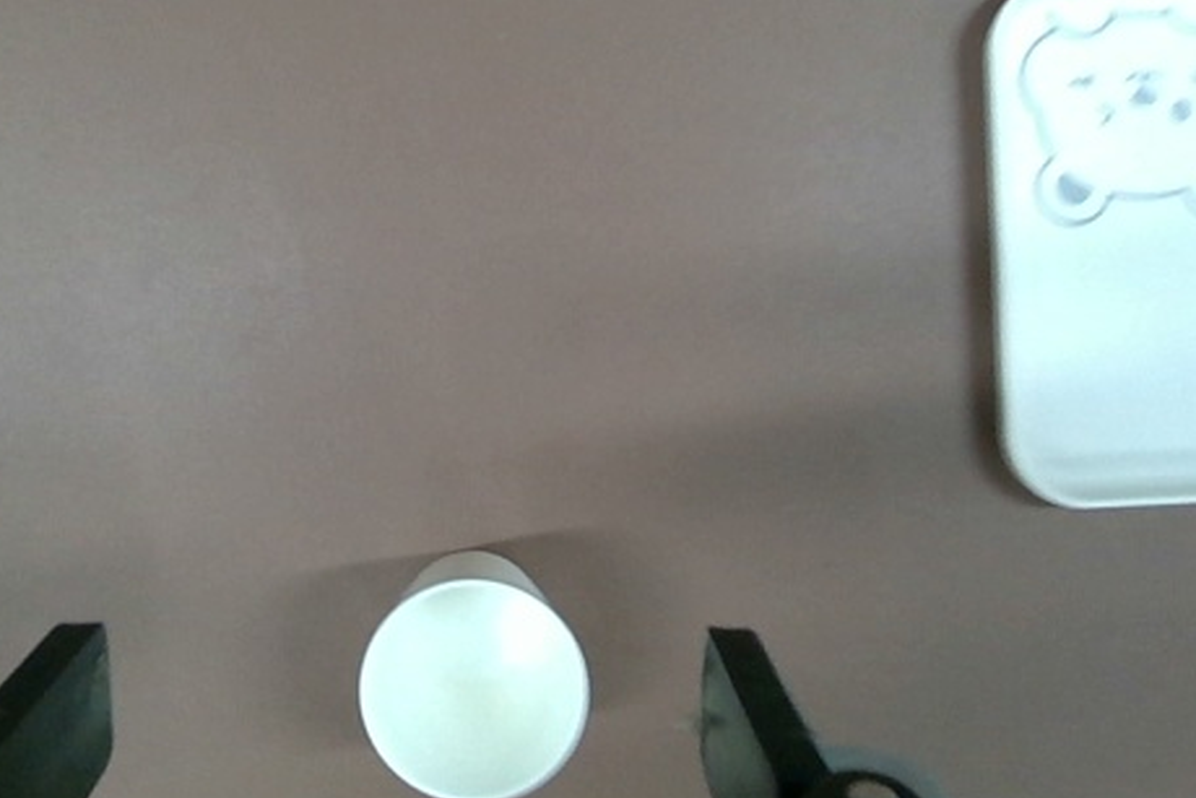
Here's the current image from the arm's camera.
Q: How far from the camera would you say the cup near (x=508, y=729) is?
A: 344 mm
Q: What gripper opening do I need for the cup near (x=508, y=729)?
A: 76 mm
